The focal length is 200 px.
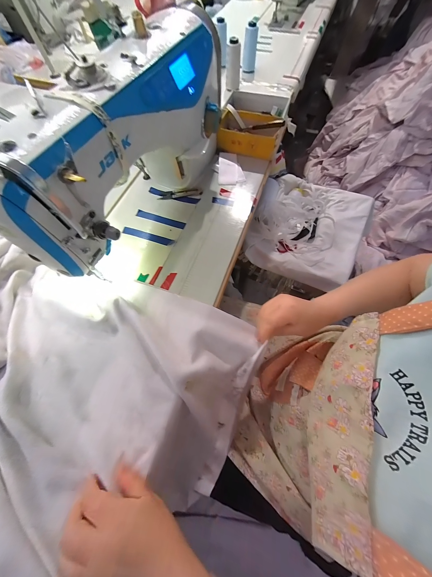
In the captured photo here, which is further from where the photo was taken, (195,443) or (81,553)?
(195,443)

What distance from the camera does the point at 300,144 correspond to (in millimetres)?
1631

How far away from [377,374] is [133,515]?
308 mm

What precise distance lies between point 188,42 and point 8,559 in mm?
694

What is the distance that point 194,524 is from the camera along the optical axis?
0.479 metres

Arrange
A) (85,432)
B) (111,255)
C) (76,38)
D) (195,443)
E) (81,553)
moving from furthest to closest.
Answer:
(76,38)
(111,255)
(195,443)
(85,432)
(81,553)

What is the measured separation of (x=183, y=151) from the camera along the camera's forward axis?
380 mm

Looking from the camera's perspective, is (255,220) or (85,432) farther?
(255,220)

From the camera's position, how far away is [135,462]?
263 millimetres

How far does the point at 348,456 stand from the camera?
0.200 meters

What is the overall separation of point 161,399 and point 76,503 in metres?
0.133

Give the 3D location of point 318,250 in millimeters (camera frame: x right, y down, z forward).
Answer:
(331, -122, 651)

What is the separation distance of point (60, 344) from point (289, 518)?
1.510 ft

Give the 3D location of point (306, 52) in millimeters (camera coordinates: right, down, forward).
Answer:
(375, -983, 841)

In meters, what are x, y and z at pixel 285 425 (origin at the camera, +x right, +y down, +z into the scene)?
(0.120, 0.239, 0.352)

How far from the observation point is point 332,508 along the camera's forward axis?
0.186 m

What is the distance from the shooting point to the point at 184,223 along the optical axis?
435mm

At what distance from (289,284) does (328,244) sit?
17.6cm

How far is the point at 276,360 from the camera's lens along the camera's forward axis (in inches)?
17.62

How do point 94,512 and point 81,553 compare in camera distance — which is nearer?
point 81,553

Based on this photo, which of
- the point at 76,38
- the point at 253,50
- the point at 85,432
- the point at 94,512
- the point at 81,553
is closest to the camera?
the point at 81,553

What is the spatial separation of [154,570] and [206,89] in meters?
0.856

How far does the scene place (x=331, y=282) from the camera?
60.0cm
